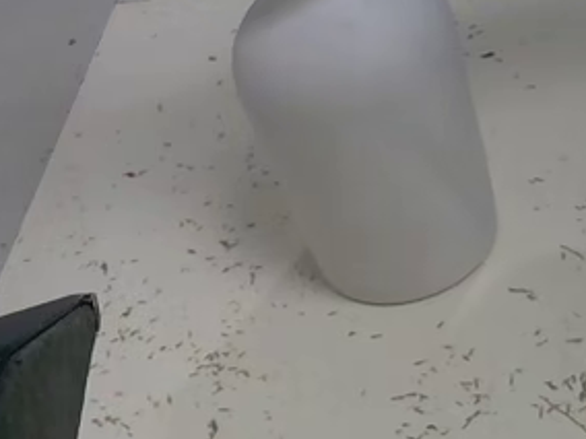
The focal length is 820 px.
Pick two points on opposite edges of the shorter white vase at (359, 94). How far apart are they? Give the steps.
True span ≈ 7.0 cm
Edges: (255, 129), (462, 60)
Apparent span = √((462 − 255)² + (129 − 60)²) = 218 px
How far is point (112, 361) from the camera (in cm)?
33.3
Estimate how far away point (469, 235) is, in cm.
29.1
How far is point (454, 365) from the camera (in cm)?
27.6
